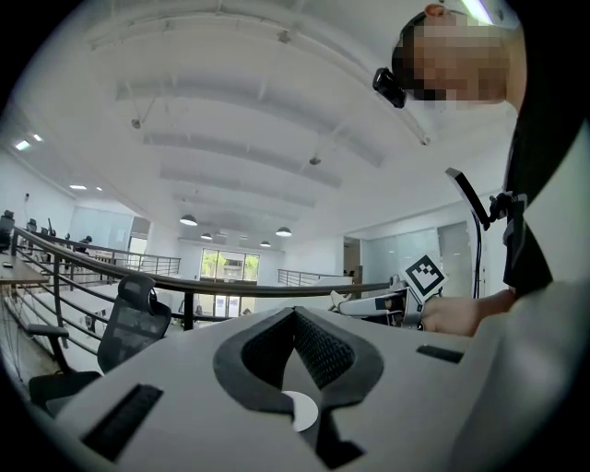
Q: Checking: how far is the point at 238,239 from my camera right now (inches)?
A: Close to 271.2 in.
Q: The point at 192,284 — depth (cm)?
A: About 71.3 cm from the camera.
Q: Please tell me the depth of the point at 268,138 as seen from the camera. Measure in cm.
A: Maybe 269.2 cm.
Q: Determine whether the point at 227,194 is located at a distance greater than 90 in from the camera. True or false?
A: True.
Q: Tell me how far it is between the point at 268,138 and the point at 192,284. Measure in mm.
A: 3183 mm or so.
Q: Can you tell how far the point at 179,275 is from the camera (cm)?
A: That's 587.8 cm.
